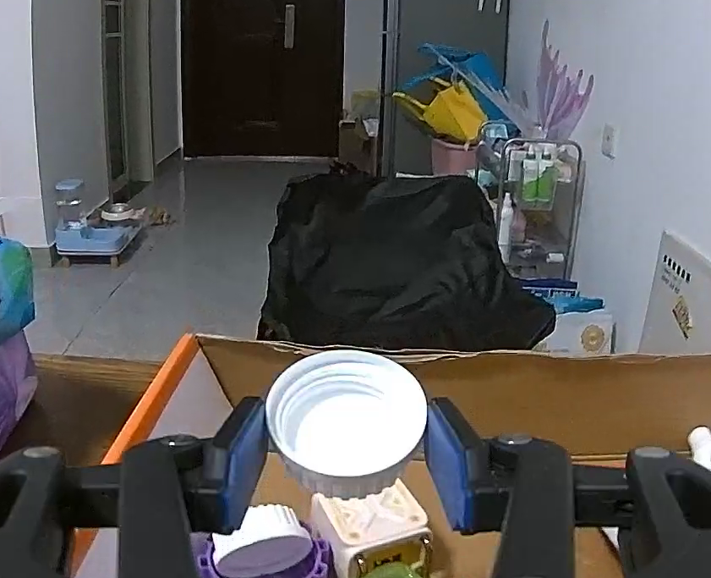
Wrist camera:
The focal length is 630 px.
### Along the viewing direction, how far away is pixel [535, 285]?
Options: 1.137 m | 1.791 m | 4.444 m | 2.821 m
1.791 m

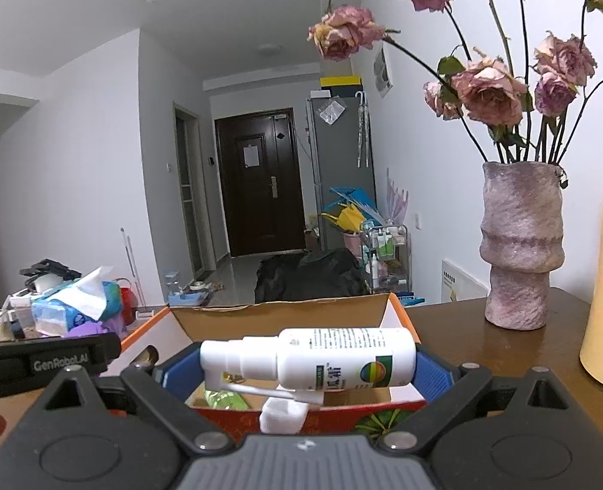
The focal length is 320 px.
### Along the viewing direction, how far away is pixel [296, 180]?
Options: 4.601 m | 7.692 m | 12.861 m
4.601 m

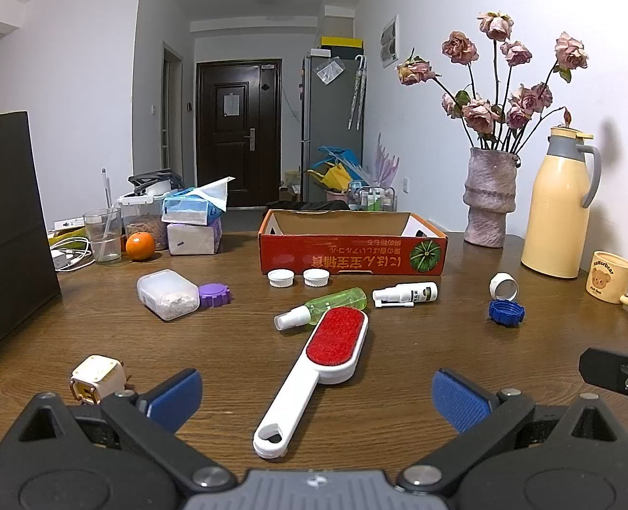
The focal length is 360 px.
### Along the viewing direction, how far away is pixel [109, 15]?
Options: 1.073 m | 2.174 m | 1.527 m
2.174 m

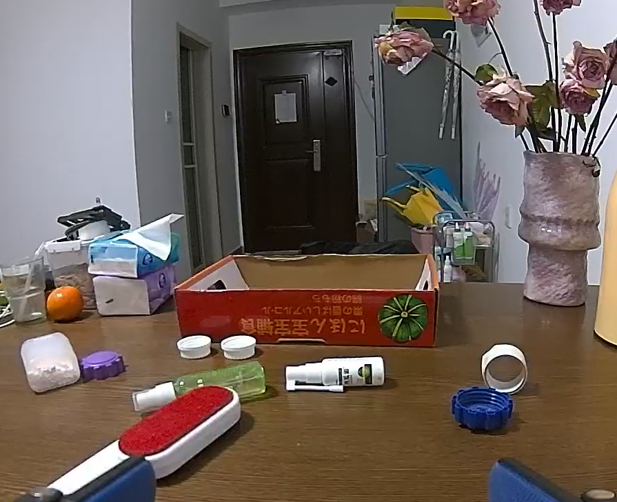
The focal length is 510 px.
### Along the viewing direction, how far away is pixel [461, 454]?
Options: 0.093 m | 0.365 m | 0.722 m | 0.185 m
0.365 m

